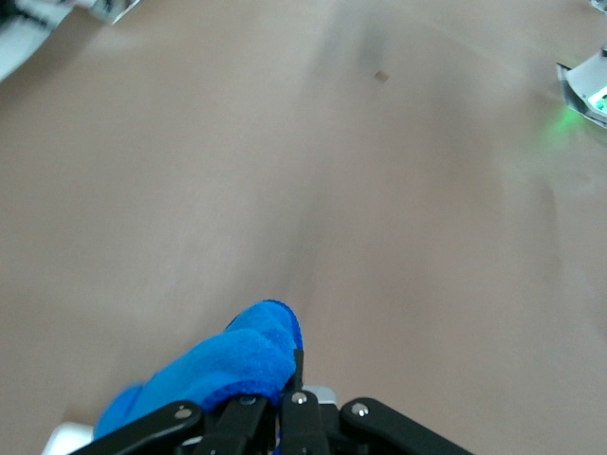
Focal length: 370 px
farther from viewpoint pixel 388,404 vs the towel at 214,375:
pixel 388,404
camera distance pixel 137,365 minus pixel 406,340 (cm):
-10.7
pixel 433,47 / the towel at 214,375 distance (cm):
90.3
